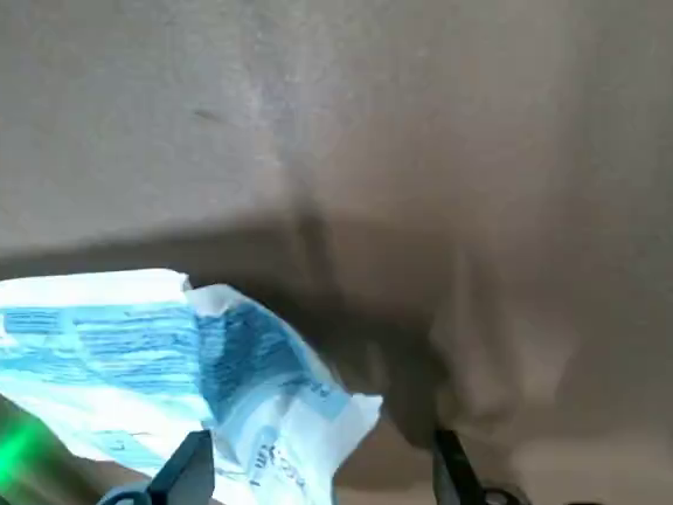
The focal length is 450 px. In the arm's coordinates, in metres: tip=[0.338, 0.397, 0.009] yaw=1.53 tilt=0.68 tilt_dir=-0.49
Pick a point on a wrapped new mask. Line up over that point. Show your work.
Wrapped new mask: at (151, 362)
Where the gripper would land: (324, 441)
Offset right in the picture ≈ -0.045 m
Offset up in the picture ≈ 0.042 m
Picture right, in the arm's axes = (cos(yaw), sin(yaw)) = (cos(1.53), sin(1.53)) = (0.041, 0.999)
Picture up, in the arm's axes = (-sin(yaw), cos(yaw)) = (-0.999, 0.041)
Move = offset right * picture right + offset up * picture up = -0.045 * (0.041, 0.999) + 0.042 * (-0.999, 0.041) = (-0.044, -0.043) m
Goal = tip + move = (0.338, 0.397) + (-0.044, -0.043) = (0.294, 0.354) m
Distance to move = sqrt((-0.044)^2 + (-0.043)^2) = 0.062 m
Lined up to begin with (within 0.02 m)? 0.062 >= 0.02, so no
